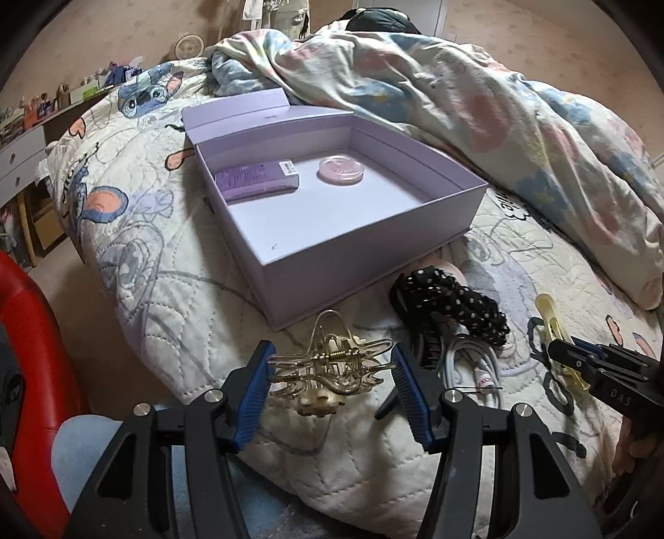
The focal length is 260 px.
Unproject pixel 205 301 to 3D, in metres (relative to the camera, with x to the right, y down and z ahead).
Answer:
(-0.083, 0.014, 0.154)

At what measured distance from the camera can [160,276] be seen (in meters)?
0.158

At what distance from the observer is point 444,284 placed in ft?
0.497

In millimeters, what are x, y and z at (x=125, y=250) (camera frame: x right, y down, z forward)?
(-180, -27, 169)

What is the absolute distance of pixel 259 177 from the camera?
249 mm

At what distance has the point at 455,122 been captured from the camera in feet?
1.187

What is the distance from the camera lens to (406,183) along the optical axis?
0.284 meters

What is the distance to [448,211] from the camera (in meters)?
0.184

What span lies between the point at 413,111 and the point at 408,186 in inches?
10.82

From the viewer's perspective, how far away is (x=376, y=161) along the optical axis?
0.316m

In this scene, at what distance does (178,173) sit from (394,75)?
0.473 meters

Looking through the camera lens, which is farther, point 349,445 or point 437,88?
point 437,88

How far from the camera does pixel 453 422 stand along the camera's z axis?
64 millimetres

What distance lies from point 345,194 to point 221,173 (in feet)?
0.472

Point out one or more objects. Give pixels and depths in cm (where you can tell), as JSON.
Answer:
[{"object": "small purple carton", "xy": [257, 180], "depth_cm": 24.5}, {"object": "open lilac box", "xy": [374, 232], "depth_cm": 14.6}, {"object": "rumpled floral duvet", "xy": [457, 91], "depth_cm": 34.3}, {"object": "white dresser", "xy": [17, 162]}, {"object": "round pink case", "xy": [340, 169], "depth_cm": 27.9}]

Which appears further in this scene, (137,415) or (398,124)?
(398,124)

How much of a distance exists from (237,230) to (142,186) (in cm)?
22.7

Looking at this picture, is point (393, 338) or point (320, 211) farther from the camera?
point (320, 211)
